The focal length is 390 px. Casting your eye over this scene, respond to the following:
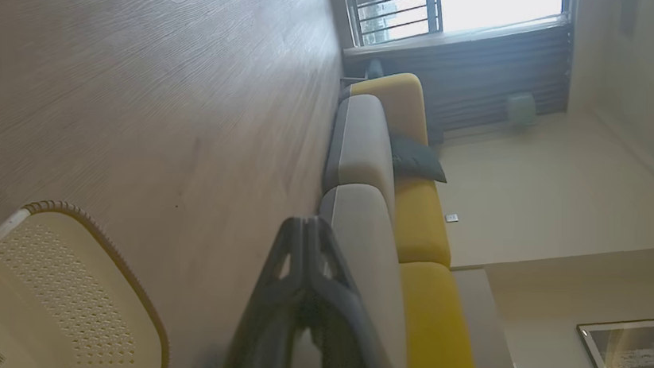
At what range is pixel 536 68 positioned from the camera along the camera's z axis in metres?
3.56

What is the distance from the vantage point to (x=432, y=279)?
203.6 centimetres

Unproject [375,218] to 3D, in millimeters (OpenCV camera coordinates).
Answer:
(211, 153, 1739)

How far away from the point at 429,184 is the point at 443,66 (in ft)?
4.87

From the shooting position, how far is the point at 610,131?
334.6 cm

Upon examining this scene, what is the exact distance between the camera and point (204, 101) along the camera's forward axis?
1024 mm

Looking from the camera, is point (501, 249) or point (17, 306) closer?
point (17, 306)

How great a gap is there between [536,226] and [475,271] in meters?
0.66

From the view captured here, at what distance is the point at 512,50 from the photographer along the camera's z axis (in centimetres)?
351.3

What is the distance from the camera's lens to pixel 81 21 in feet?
2.12

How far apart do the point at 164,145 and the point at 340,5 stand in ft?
10.53

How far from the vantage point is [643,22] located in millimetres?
2863

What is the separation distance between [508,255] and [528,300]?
1.174 ft

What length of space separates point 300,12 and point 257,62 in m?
1.00

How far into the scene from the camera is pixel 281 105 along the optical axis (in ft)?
5.43

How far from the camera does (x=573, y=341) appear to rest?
232.8 centimetres

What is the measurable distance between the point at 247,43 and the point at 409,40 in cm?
272.4

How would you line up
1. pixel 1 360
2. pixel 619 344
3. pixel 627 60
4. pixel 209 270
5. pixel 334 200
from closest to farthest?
pixel 1 360
pixel 209 270
pixel 334 200
pixel 619 344
pixel 627 60

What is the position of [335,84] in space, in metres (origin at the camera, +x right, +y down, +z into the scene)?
(0.062, -0.781, 3.067)

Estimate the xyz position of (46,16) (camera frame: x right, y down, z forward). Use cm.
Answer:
(-43.3, -25.9, 57.4)

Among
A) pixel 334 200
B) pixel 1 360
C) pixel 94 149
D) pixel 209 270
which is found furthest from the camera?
pixel 334 200

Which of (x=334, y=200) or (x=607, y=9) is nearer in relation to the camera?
(x=334, y=200)
